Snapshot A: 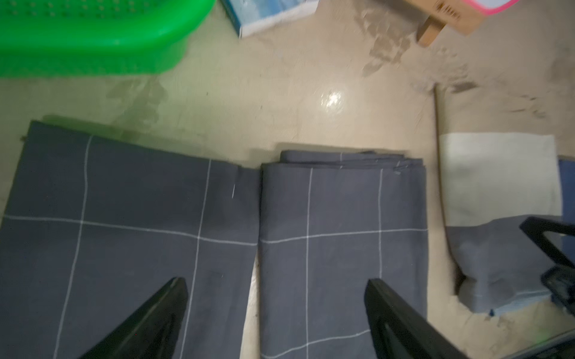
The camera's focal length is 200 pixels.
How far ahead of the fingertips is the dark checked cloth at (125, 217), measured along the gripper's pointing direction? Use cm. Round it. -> 7 cm.
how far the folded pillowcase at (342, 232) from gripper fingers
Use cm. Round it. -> 14 cm.
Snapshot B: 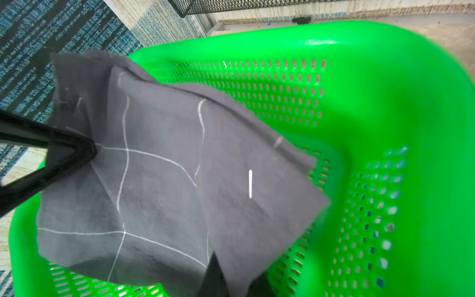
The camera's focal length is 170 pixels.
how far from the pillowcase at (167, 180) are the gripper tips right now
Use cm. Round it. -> 6 cm.
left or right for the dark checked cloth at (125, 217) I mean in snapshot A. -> Left.
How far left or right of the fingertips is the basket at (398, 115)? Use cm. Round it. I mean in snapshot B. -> Right 10 cm.
